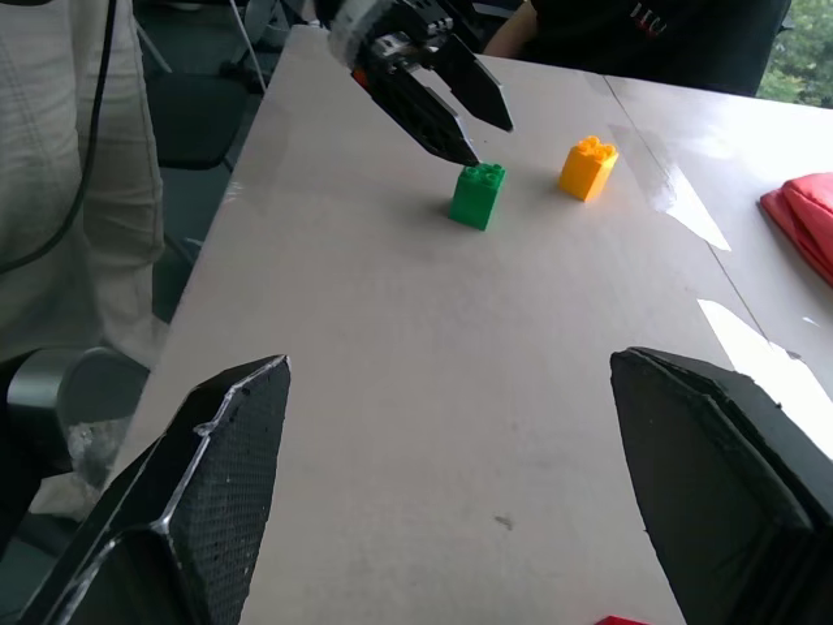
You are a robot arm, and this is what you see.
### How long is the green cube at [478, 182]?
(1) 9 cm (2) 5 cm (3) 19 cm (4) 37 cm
(2)

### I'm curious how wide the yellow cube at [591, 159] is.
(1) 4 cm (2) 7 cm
(1)

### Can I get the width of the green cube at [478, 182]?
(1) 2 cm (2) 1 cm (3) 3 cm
(3)

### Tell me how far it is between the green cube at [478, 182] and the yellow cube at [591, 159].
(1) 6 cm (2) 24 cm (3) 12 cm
(3)

